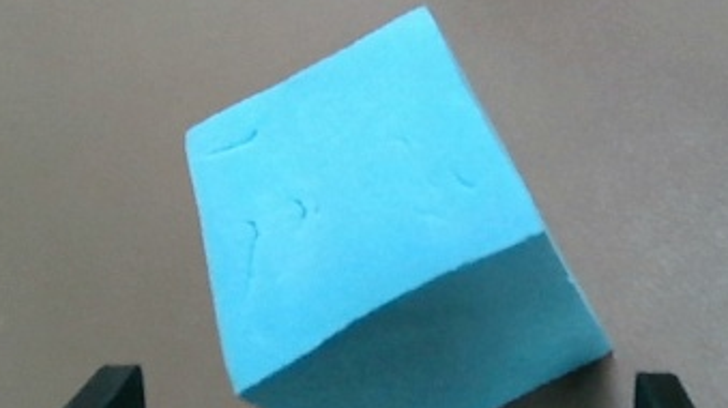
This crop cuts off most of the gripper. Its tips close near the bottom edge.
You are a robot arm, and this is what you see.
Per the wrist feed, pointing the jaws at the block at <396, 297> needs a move up.
